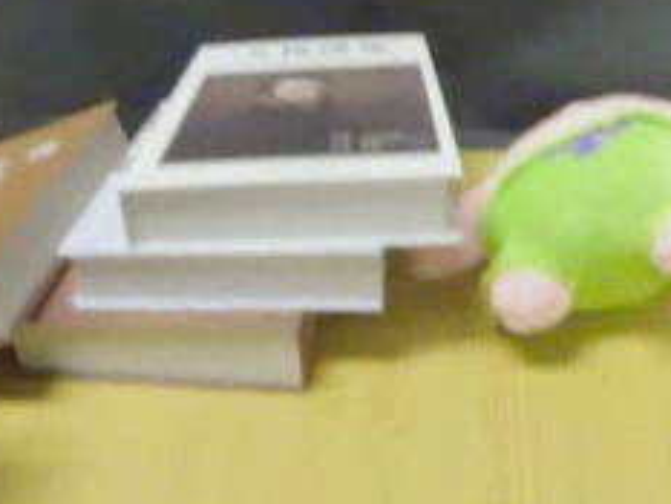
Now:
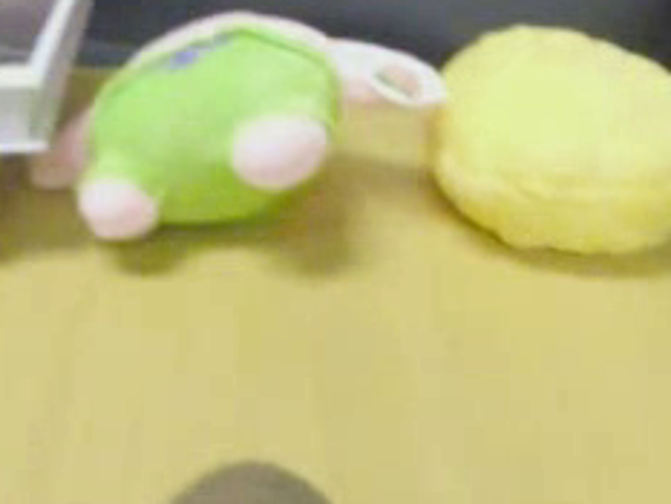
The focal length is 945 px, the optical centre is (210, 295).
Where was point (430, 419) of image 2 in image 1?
out of view
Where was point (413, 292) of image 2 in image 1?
out of view
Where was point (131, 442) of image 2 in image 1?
out of view
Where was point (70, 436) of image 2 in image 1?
out of view
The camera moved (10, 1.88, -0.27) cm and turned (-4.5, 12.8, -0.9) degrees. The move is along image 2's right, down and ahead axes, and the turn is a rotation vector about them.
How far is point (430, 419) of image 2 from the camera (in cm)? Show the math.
Match in image 1: out of view, so can't triangulate
Depth by eye ≈ 39.7 cm
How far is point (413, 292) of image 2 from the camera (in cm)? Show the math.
Match in image 1: out of view, so can't triangulate
Depth by eye ≈ 46.8 cm
